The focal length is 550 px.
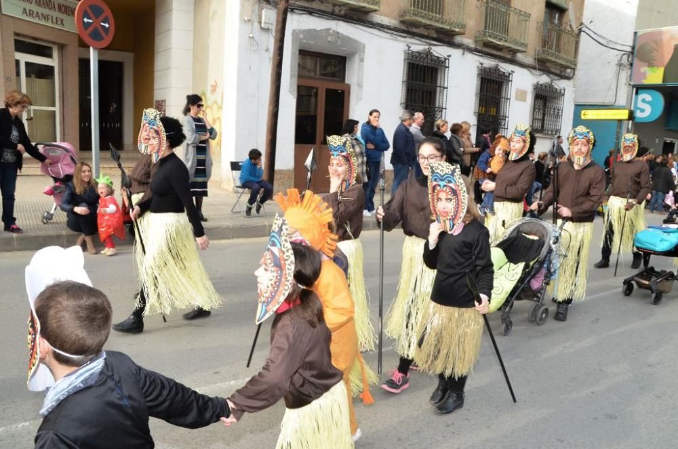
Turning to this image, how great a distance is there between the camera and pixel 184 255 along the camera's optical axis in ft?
16.5

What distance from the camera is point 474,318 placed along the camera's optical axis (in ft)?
12.2

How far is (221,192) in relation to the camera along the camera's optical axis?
480 inches

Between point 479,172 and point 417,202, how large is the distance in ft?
22.9

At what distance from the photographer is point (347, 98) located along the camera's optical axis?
14.2 m

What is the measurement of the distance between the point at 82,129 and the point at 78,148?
10.7 feet

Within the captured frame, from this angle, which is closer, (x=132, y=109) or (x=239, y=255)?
(x=239, y=255)

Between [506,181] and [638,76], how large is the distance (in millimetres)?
21091

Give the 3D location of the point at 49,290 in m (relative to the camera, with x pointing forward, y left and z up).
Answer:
(1.68, 0.88, -0.20)

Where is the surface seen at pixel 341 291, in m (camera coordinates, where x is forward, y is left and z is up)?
(2.68, -0.01, -0.33)

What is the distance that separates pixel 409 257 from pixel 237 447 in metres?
2.01

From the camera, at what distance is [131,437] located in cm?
182

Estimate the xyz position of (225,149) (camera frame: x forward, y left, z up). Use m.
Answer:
(12.34, 2.53, 1.67)

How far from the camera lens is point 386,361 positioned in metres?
4.66

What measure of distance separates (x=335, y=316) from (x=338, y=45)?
11.8 meters

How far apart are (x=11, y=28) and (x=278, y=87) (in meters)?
5.67

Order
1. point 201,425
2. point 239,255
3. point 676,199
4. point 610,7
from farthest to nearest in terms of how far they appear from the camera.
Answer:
point 610,7 → point 676,199 → point 239,255 → point 201,425

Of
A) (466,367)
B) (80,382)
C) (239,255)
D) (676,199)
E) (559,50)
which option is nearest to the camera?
(80,382)

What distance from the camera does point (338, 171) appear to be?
4.41m

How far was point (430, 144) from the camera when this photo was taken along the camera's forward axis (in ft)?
13.7

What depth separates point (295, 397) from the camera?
2.45m

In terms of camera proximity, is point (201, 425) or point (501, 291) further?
point (501, 291)
